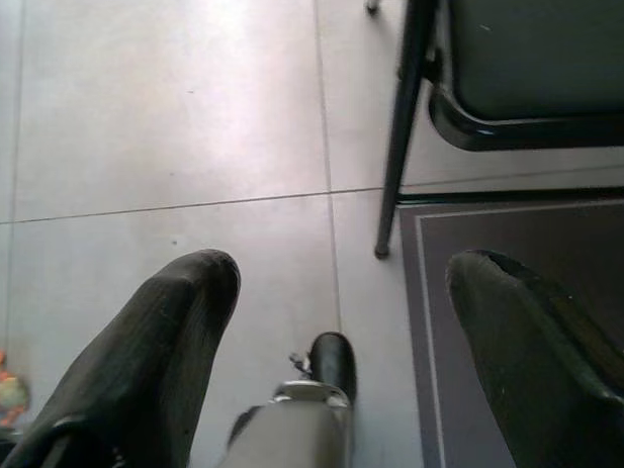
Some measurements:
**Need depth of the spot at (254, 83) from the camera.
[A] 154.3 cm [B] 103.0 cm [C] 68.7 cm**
C

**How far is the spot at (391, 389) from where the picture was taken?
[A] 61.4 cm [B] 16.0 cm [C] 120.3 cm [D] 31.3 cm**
A

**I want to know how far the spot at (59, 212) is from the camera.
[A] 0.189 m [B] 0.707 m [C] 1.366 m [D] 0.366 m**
B

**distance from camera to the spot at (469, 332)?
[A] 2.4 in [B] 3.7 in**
B

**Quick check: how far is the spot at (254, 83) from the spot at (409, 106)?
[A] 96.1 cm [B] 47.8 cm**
B

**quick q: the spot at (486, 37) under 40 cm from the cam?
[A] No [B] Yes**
B

